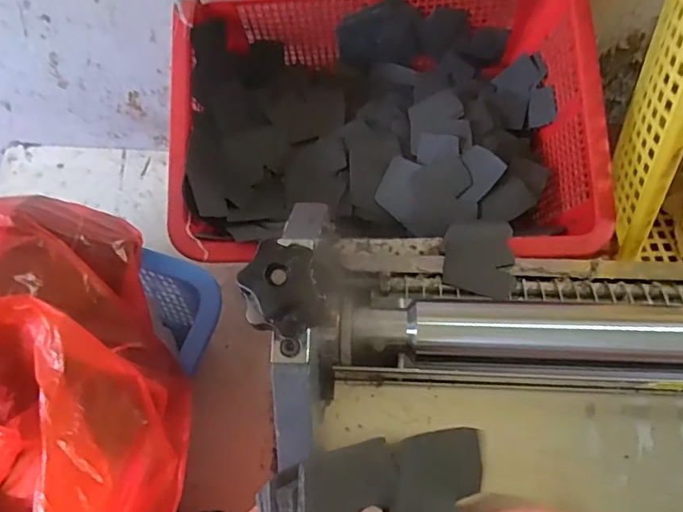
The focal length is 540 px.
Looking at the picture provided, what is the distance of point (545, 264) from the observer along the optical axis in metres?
0.44

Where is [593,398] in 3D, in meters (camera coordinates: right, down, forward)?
(0.168, 0.095, 0.350)

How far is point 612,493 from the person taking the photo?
1.081 ft

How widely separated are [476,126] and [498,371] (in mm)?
294

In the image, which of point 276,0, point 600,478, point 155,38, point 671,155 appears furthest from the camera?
point 155,38

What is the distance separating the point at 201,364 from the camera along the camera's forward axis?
54.3cm

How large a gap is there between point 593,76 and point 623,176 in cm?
10.0

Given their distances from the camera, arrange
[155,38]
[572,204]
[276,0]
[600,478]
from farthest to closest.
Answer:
1. [155,38]
2. [276,0]
3. [572,204]
4. [600,478]

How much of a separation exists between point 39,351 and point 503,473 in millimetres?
292

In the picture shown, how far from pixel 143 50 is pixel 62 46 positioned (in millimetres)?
89

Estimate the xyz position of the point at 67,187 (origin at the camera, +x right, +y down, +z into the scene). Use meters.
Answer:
(-0.327, -0.079, 0.661)

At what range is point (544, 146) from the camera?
566 millimetres

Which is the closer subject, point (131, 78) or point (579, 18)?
point (579, 18)

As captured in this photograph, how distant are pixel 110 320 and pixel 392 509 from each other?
24.8 cm

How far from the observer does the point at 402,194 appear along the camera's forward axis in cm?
54.4

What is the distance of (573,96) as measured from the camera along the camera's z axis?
1.716 ft

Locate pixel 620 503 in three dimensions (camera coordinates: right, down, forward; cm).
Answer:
(17.7, 15.7, 32.6)

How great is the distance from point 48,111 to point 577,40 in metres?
0.66

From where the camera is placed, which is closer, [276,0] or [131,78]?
[276,0]

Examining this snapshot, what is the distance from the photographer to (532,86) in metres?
0.58

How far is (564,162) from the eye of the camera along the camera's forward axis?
0.53m

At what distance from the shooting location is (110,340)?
38.9 centimetres

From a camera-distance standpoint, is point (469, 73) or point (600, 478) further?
point (469, 73)
